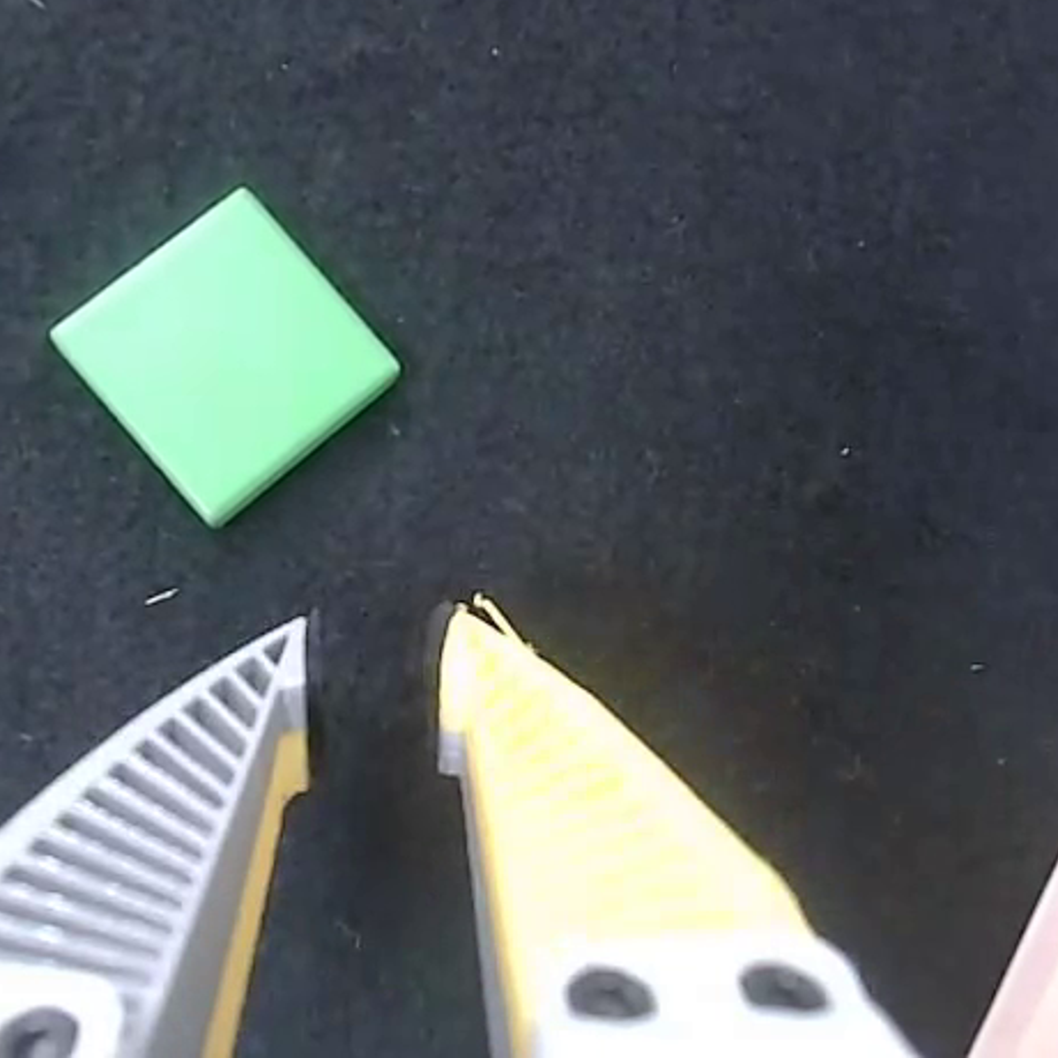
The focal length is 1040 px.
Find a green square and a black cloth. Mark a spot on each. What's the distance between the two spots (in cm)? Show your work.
Green square: at (226, 353), depth ~ 14.0 cm
Black cloth: at (817, 228), depth ~ 15.9 cm
Offset across the image ~ 8.9 cm
Depth offset = 15.9 - 14.0 = 1.9 cm
Straight-line distance = sqrt(offset across the image**2 + depth offset**2) = sqrt(8.9**2 + 1.9**2) = 9.1 cm
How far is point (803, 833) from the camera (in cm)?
14.7
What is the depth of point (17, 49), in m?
0.151
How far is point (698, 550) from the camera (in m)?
0.151
